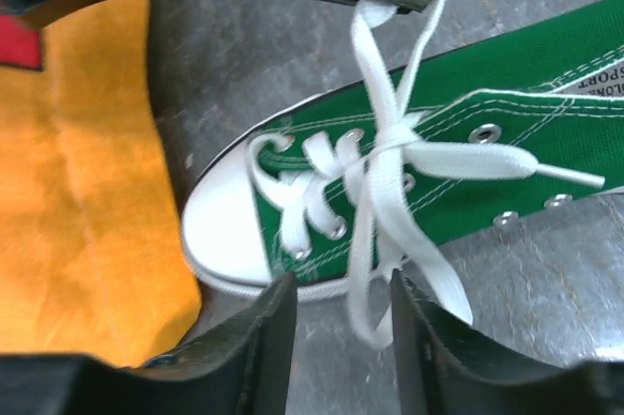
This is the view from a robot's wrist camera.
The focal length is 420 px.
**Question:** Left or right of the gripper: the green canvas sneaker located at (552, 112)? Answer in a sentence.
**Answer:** Measured against the claw, the green canvas sneaker located at (552, 112) lies right.

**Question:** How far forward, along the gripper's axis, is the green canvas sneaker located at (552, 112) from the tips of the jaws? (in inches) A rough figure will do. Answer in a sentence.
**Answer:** Depth-wise, along the approach, the green canvas sneaker located at (552, 112) lies in front of the fingers by 1in.

